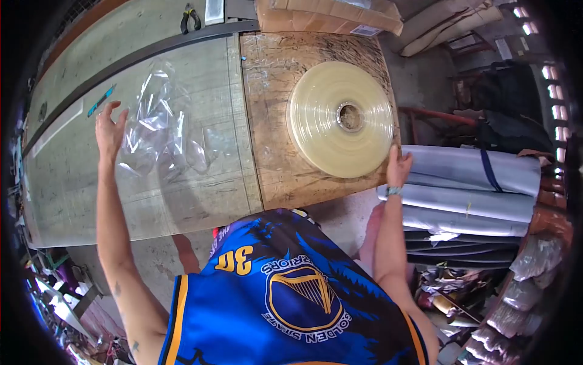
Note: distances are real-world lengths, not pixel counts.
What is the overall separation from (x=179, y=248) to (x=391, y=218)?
1442 mm

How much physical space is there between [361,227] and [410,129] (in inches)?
41.90

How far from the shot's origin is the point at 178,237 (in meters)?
1.155

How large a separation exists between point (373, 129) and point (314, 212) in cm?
101.0

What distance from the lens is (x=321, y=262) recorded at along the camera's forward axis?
29.3 cm

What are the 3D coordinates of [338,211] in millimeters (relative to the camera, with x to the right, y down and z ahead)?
(371, 262, 1551)

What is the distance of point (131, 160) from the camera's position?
1.240 ft

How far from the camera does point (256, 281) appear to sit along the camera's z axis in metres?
0.223

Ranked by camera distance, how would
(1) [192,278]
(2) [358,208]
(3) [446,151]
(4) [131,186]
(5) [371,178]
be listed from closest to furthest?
(1) [192,278]
(4) [131,186]
(5) [371,178]
(3) [446,151]
(2) [358,208]

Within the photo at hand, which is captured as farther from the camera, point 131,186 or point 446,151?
point 446,151

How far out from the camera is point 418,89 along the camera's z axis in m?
1.414

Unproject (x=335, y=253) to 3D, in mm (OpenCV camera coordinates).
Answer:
(77, 138, 329)

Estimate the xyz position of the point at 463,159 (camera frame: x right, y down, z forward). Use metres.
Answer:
(0.982, -0.119, 0.752)

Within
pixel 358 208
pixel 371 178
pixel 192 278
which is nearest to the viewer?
pixel 192 278

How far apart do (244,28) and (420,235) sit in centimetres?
188.2

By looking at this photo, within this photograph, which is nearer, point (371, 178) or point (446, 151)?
point (371, 178)

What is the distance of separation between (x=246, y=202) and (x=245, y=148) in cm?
14.6

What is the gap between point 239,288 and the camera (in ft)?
0.665

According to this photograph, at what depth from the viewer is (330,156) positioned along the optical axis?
1.703 feet

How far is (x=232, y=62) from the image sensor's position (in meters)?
0.436

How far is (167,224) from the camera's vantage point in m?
0.445

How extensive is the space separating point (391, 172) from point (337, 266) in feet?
1.026

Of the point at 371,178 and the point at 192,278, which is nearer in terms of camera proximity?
the point at 192,278
